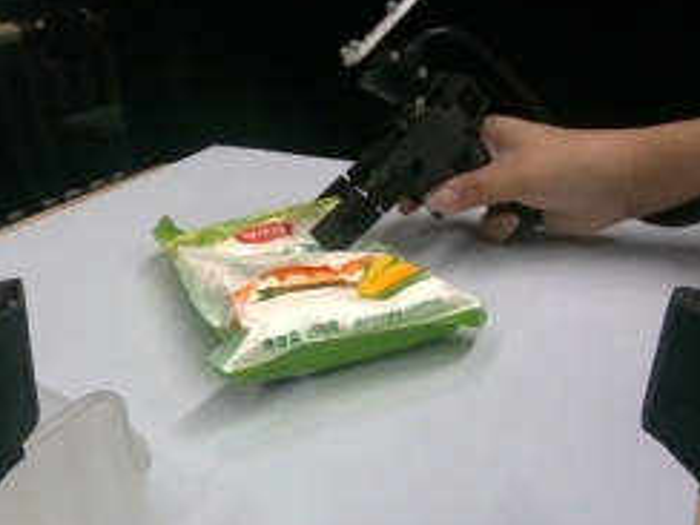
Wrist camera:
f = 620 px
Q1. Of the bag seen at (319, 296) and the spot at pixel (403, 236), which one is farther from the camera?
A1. The spot at pixel (403, 236), it's more distant.

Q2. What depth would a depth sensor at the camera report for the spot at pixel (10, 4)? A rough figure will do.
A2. 1178 millimetres, roughly.

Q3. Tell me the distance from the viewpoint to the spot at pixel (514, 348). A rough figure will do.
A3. 331 millimetres from the camera.

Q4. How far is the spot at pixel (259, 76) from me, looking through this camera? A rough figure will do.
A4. Somewhere near 1142 millimetres.

